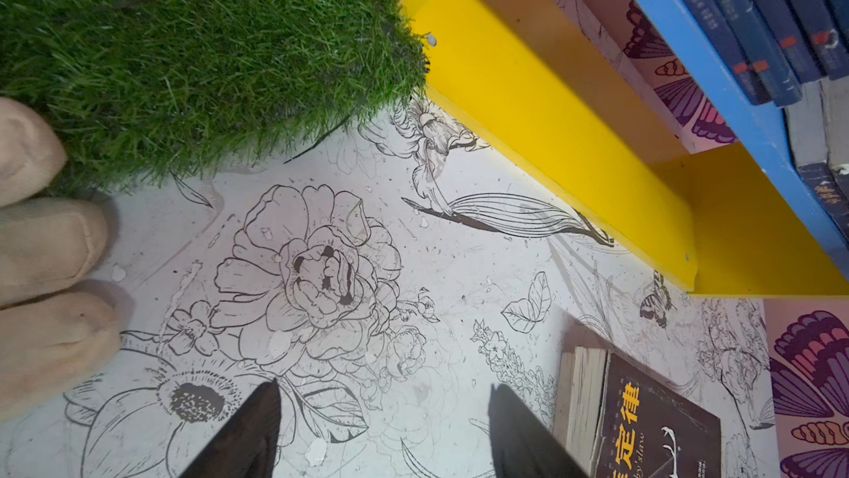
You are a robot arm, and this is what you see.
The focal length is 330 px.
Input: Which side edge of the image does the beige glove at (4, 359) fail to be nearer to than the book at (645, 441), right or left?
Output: right
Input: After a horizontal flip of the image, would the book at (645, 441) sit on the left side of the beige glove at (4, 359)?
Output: yes
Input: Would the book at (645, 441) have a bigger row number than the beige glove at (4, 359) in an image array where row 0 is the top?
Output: yes
